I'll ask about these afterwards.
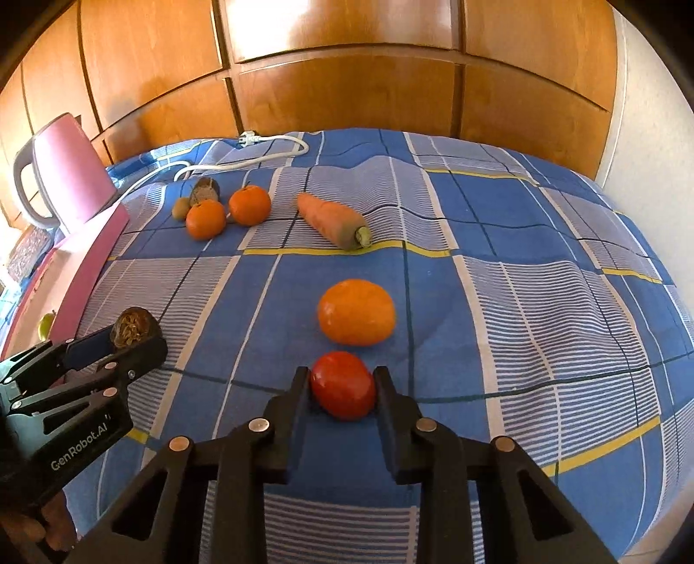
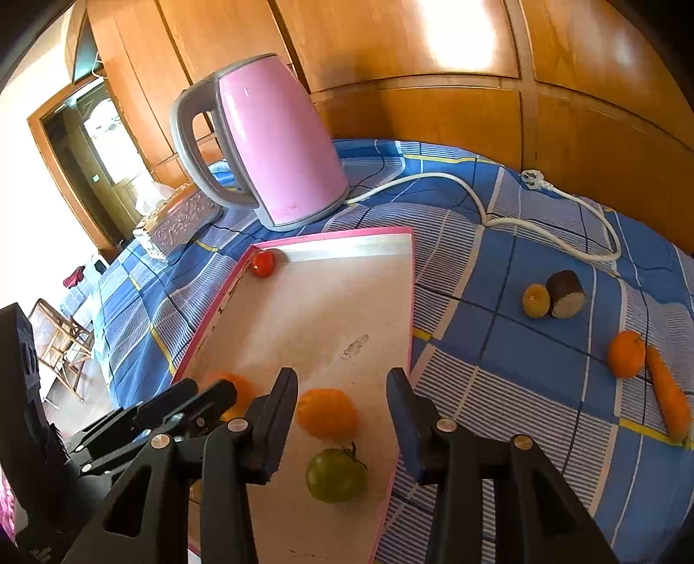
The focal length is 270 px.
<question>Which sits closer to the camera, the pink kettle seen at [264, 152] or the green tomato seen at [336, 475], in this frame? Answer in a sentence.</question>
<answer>It's the green tomato.</answer>
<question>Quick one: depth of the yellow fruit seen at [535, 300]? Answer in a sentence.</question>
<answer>The camera is 17.1 centimeters from the yellow fruit seen at [535, 300].</answer>
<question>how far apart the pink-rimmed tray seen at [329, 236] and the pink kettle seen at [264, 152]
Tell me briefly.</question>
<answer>Approximately 13.4 centimeters.</answer>
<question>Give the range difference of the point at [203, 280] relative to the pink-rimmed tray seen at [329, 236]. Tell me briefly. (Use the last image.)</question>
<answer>By about 7.6 centimeters.</answer>
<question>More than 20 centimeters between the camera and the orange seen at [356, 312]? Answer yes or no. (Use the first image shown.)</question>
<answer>no</answer>
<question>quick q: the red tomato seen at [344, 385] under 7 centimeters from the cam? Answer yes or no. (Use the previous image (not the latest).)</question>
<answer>no</answer>
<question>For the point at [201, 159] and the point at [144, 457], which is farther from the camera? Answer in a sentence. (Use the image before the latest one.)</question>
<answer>That's the point at [201, 159].</answer>
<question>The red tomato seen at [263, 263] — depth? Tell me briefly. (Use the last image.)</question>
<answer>Roughly 28.3 centimeters.</answer>
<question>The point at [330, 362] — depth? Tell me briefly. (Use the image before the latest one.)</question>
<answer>10.9 centimeters from the camera.</answer>
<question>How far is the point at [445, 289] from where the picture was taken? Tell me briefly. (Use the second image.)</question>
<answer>Estimated at 22.0 centimeters.</answer>
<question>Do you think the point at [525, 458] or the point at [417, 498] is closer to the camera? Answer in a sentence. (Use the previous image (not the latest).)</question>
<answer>The point at [525, 458] is closer.</answer>
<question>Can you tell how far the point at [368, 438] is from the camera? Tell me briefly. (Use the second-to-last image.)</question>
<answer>10.6 centimeters, roughly.</answer>
